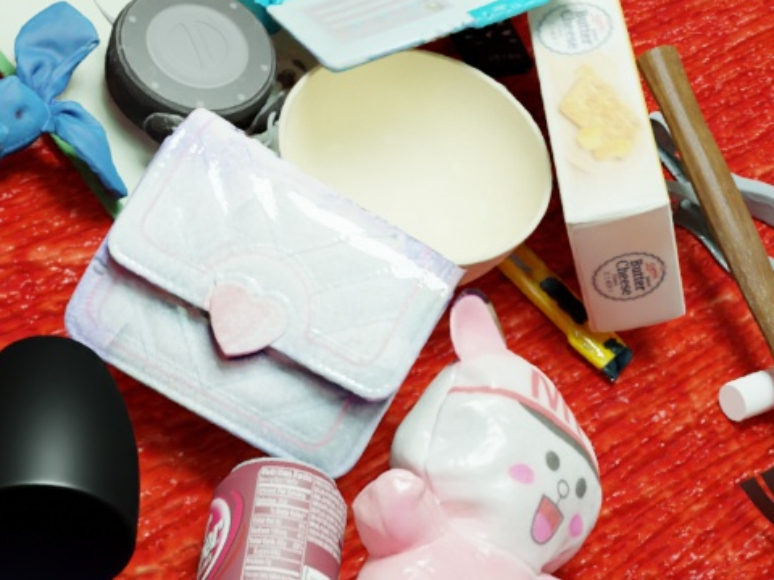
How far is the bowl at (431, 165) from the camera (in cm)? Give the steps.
Endpoints: (304, 75), (533, 232)
Physical span ≈ 15.4 cm
Apparent span = √((533 - 304)² + (232 - 75)²) = 278 px
Focal length ≈ 1480 px
Depth = focal length · physical span / apparent span = 1480 · 15.4 / 278 = 82.0 cm
